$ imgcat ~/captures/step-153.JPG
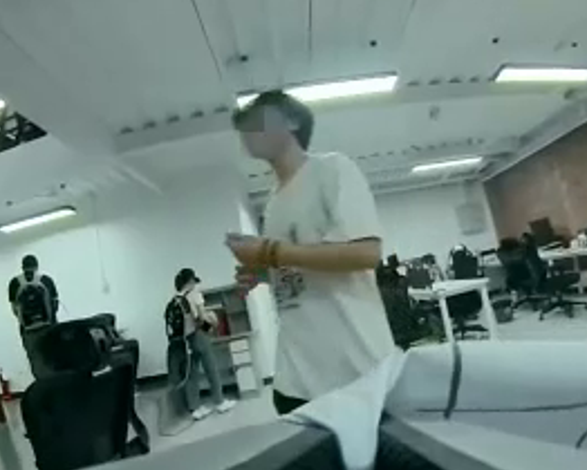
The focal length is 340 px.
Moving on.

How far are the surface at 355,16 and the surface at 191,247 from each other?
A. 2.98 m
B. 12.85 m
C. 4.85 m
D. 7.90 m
A. 2.98 m
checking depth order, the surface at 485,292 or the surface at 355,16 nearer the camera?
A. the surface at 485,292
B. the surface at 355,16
B. the surface at 355,16
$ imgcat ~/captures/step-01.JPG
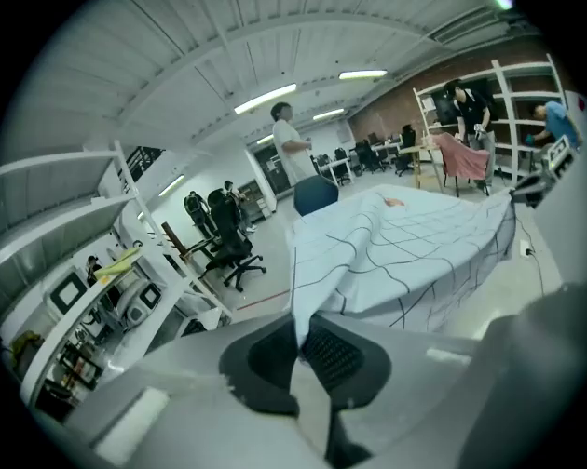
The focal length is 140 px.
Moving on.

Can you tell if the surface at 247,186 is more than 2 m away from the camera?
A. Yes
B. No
A. Yes
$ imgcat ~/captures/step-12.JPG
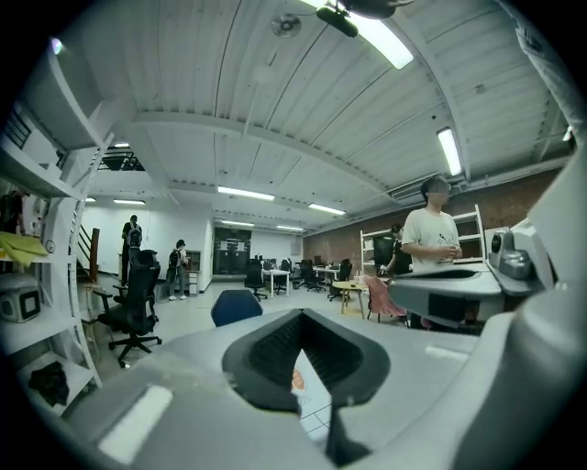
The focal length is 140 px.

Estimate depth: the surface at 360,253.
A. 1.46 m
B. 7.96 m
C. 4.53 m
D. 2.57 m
C. 4.53 m
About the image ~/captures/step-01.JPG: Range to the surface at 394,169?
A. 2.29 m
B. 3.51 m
B. 3.51 m
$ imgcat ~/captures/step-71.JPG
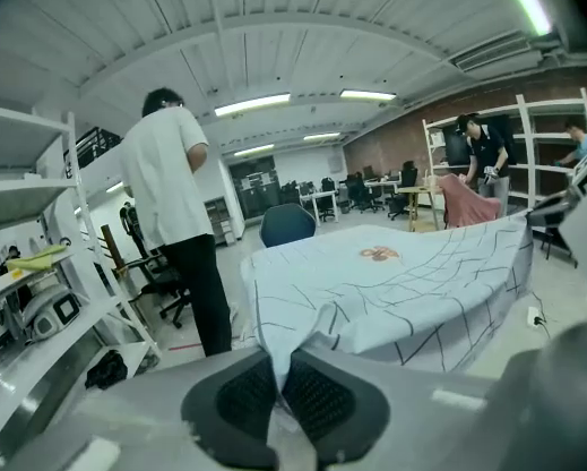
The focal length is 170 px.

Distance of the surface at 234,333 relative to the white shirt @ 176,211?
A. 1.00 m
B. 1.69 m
A. 1.00 m
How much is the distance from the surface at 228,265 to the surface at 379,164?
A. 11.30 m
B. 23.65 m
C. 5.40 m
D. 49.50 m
C. 5.40 m
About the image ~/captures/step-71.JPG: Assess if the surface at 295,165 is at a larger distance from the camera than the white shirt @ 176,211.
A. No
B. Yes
B. Yes
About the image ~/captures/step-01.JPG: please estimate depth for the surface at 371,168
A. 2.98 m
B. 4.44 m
B. 4.44 m
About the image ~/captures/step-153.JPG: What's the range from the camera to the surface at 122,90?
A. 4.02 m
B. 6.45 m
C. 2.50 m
C. 2.50 m
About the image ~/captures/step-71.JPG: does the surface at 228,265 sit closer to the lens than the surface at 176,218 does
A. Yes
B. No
B. No
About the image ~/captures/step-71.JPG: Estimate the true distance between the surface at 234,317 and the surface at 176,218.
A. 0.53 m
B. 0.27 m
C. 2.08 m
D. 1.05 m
D. 1.05 m
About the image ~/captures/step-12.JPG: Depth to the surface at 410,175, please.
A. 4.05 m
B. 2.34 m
B. 2.34 m
